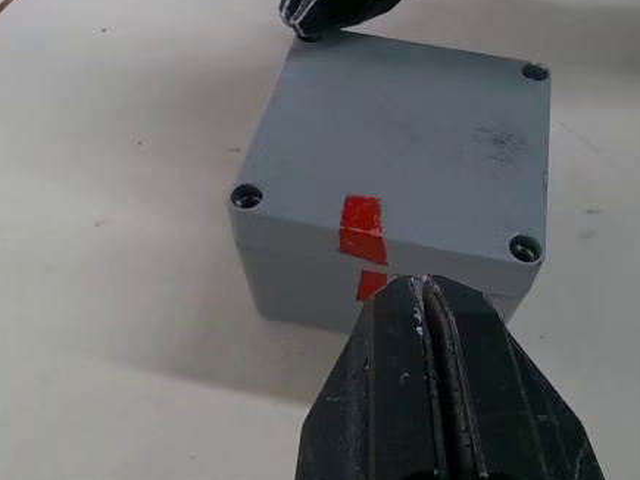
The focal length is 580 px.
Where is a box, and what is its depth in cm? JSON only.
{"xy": [395, 162], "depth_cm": 13.9}
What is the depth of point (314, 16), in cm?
15.9
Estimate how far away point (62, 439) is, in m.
0.15
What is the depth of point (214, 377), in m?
0.17
